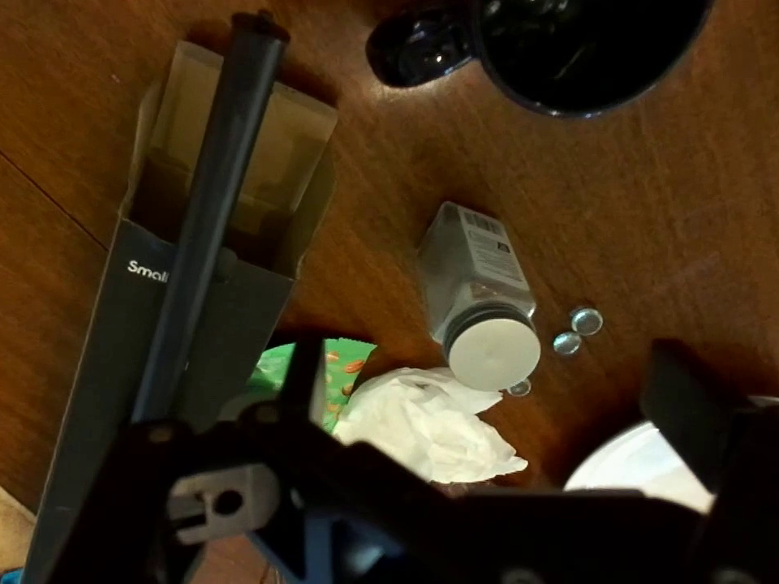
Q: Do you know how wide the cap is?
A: Maybe 0.04 m.
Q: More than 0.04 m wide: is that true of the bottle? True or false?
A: True.
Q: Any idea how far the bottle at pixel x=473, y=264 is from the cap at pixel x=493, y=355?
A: I'd say 0.05 m.
